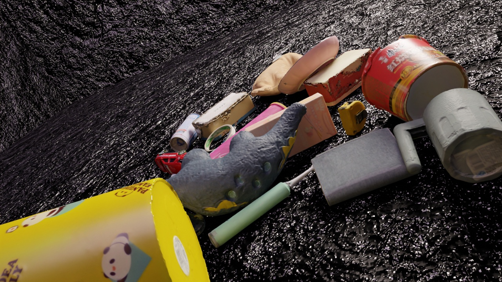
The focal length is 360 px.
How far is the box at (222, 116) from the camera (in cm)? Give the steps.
Opposite edges: (198, 134), (250, 96)
True span: about 17.6 cm
Span in pixels = sqrt((250 - 198)^2 + (134 - 96)^2) = 64 px
Depth = focal length * true span / span in pixels = 360 * 17.6 / 64 = 99.0 cm
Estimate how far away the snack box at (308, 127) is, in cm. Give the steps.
Opposite edges: (246, 130), (321, 94)
True span: about 15.7 cm
Span in pixels = sqrt((321 - 246)^2 + (130 - 94)^2) = 83 px
Depth = focal length * true span / span in pixels = 360 * 15.7 / 83 = 68.1 cm
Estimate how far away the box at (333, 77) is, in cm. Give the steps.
Opposite edges: (308, 95), (370, 49)
True span: about 18.0 cm
Span in pixels = sqrt((370 - 308)^2 + (95 - 49)^2) = 77 px
Depth = focal length * true span / span in pixels = 360 * 18.0 / 77 = 84.2 cm
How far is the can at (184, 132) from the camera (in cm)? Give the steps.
Opposite edges: (199, 115), (174, 150)
True span: about 12.1 cm
Span in pixels = sqrt((199 - 174)^2 + (150 - 115)^2) = 43 px
Depth = focal length * true span / span in pixels = 360 * 12.1 / 43 = 101.3 cm
